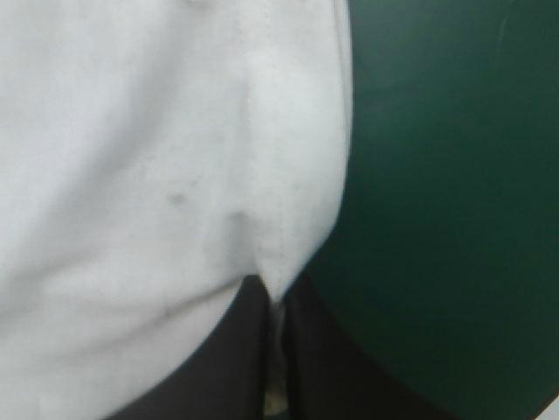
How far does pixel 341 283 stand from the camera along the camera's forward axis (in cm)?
10.6

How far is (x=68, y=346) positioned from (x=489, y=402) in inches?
4.39

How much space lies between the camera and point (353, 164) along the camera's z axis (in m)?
0.096

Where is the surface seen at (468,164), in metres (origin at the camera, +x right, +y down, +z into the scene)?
(0.043, -0.005, 0.096)

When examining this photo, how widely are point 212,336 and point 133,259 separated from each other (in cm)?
3.0

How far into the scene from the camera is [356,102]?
0.299 feet

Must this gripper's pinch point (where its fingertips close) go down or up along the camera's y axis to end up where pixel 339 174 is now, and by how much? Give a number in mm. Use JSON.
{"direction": "up", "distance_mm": 35}

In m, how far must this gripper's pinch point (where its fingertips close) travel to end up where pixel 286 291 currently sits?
0.020

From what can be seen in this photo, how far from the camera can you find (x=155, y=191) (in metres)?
0.096

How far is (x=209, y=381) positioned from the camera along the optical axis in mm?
68

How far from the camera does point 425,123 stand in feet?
0.305

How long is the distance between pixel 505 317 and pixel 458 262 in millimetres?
21

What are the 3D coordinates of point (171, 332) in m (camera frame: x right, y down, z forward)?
(-0.026, 0.036, 0.108)

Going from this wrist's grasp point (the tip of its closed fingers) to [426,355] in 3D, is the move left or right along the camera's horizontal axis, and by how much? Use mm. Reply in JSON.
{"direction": "right", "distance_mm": 38}

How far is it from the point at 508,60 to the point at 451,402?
0.089m

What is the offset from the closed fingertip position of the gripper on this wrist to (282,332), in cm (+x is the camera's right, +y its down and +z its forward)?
(0.0, 0.3, -1.7)

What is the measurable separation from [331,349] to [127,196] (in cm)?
5.4

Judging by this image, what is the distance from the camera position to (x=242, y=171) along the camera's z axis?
0.094m

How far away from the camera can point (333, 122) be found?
9.1cm

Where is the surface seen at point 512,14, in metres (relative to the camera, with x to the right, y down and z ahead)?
(0.047, -0.034, 0.086)

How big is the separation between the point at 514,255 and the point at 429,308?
0.024m

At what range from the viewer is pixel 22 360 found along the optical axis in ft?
0.357
